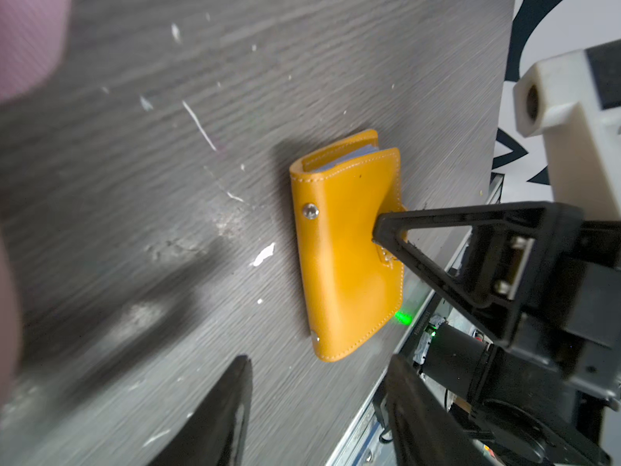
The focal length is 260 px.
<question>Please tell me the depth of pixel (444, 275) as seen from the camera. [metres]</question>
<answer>~0.122m</answer>
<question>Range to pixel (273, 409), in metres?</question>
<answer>~0.159m</answer>
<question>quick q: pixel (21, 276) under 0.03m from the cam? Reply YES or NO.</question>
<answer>NO</answer>
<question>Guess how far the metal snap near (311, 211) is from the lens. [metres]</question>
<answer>~0.112m</answer>
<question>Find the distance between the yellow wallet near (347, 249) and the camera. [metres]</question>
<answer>~0.131m</answer>
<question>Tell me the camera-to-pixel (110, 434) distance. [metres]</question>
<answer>~0.094m</answer>
